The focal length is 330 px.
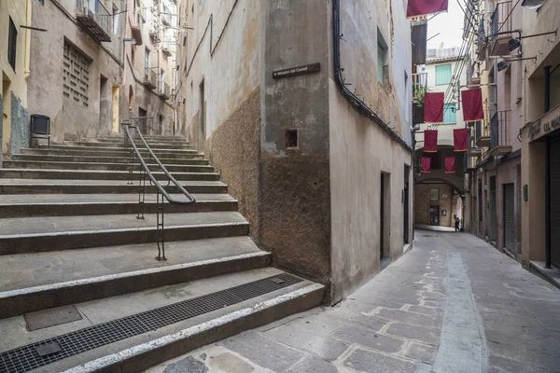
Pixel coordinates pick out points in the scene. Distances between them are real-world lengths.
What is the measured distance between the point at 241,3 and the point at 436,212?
3209 centimetres

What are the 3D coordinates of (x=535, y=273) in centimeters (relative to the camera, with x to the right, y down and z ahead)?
(588, 201, 771)

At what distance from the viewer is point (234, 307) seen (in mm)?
3371

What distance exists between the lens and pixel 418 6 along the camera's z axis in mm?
9938

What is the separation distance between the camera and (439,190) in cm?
3291

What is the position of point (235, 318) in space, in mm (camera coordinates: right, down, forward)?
(-418, 1244, 3152)

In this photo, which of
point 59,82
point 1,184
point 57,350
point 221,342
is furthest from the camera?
point 59,82

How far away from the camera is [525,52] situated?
8562mm

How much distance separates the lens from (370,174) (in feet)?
21.1

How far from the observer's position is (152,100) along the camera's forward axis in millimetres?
21984

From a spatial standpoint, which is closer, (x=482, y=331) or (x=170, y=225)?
(x=482, y=331)

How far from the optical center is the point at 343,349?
3100 millimetres

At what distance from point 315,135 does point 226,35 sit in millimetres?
3949

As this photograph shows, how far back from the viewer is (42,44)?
8312 millimetres

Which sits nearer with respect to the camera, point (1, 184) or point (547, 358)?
point (547, 358)

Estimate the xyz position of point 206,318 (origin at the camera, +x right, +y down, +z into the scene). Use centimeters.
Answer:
(-67, 121, 305)

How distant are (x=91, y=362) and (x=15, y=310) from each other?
105cm

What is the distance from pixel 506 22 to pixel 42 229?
45.6 feet

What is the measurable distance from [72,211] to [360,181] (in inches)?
176

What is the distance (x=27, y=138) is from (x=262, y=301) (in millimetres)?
6901

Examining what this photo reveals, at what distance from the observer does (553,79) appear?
770 cm

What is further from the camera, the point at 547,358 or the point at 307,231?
the point at 307,231

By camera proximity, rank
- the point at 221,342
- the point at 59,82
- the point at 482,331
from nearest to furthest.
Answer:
1. the point at 221,342
2. the point at 482,331
3. the point at 59,82
